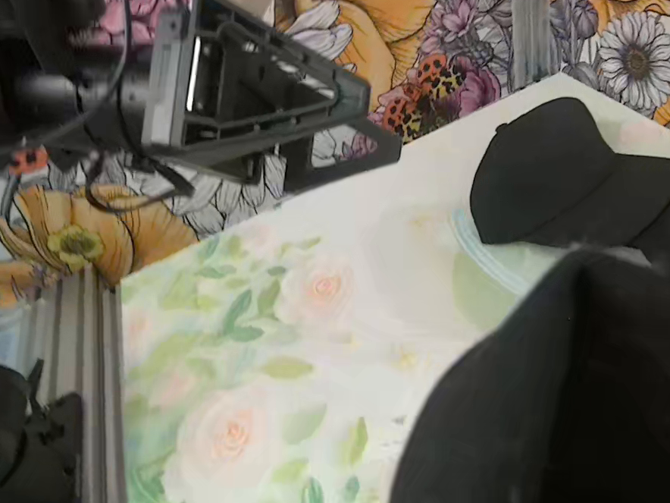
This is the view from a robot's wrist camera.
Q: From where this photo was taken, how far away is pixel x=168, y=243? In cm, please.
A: Maybe 74.0 cm.
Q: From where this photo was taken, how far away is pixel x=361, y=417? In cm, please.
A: Maybe 45.7 cm.
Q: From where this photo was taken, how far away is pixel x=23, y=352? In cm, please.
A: Maybe 64.1 cm.
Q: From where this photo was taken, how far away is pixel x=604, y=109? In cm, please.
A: Maybe 63.2 cm.
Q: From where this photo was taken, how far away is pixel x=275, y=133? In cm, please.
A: Maybe 23.8 cm.
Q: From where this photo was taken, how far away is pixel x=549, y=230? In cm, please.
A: Maybe 50.9 cm.
